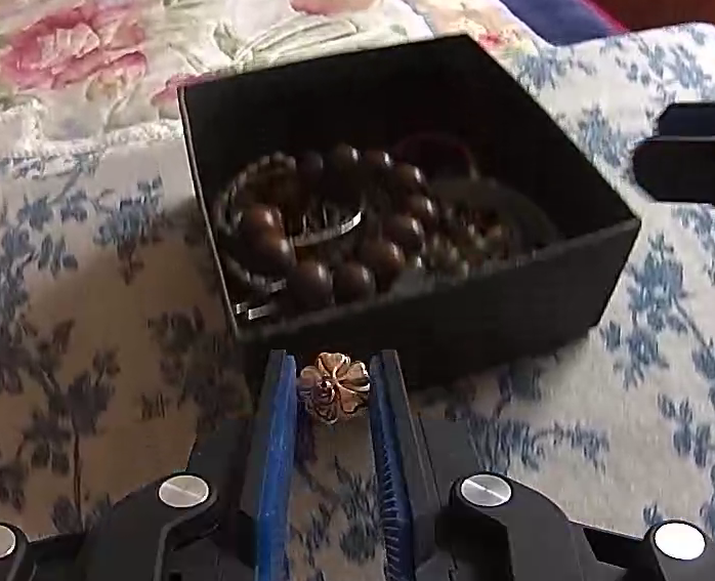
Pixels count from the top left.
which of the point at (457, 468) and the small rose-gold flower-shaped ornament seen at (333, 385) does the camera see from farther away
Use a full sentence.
Comparing the small rose-gold flower-shaped ornament seen at (333, 385) and the point at (457, 468), the more distant object is the small rose-gold flower-shaped ornament seen at (333, 385).
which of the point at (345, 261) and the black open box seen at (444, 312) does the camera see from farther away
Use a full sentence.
Comparing the black open box seen at (444, 312) and the point at (345, 261), the more distant object is the point at (345, 261).
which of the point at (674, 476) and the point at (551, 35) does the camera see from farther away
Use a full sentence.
Comparing the point at (551, 35) and the point at (674, 476), the more distant object is the point at (551, 35).
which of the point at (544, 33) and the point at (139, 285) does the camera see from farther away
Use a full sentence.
Comparing the point at (139, 285) and the point at (544, 33), the more distant object is the point at (544, 33).
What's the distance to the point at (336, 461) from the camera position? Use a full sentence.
Relative to the camera, the point at (336, 461) sits at a depth of 196 mm.
